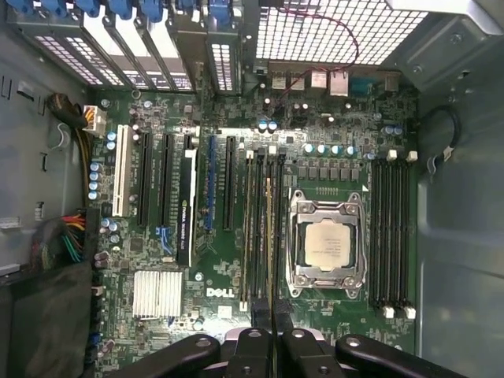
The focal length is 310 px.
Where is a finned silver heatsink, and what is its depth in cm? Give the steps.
Position in the image: (158, 292)
Endpoints: (134, 293), (181, 296)
Span in the image = √((181 − 134)² + (296 − 293)²) = 47 px
Real span ≈ 4.3 cm
Distance from the camera = focal length × real span ÷ span in the image = 310 × 4.3 ÷ 47 = 28.4 cm
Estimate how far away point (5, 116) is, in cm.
20.2
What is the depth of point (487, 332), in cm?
21.8
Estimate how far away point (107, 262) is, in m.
0.30
